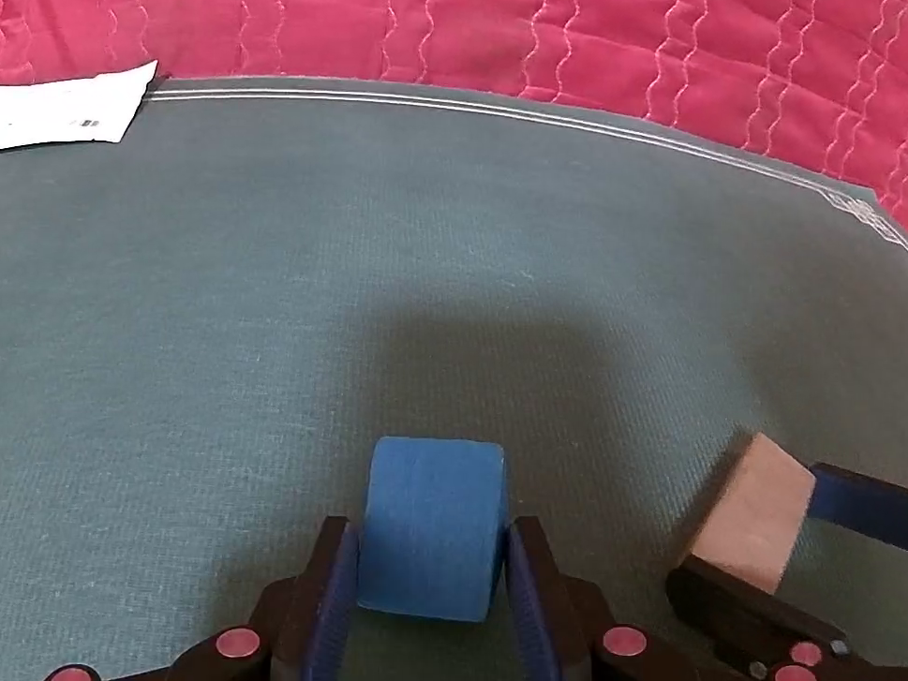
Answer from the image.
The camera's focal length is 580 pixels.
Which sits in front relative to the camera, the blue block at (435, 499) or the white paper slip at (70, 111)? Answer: the blue block
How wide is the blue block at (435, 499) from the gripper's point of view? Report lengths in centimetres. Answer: 2.9 cm
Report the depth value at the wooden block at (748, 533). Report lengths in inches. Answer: 5.4 in
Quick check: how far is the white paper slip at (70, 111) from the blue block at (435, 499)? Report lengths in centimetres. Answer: 33.1 cm
